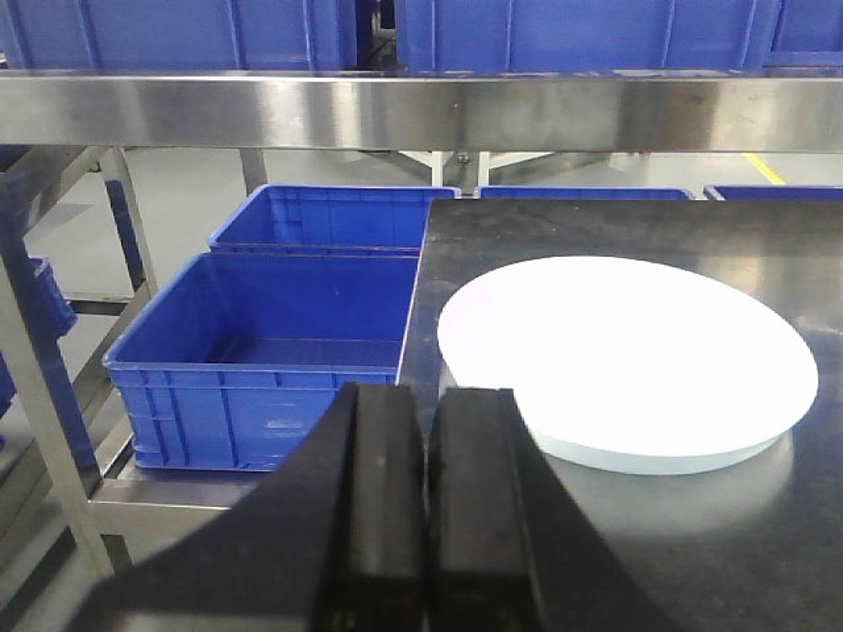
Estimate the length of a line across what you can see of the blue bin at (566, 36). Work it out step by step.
Physical size ≈ 31.8 cm
Edges: (398, 36), (772, 36)
Apparent size = 772 - 398 = 374 px
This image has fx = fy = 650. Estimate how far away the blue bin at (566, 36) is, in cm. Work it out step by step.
Depth = focal length · physical size / apparent size = 650 · 31.8 / 374 = 55.3 cm
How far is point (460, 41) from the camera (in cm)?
57.8
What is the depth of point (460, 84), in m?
0.53
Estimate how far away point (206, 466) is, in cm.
86.4
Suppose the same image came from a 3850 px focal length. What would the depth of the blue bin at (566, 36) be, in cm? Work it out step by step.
Depth = focal length · physical size / apparent size = 3850 · 31.8 / 374 = 327.4 cm
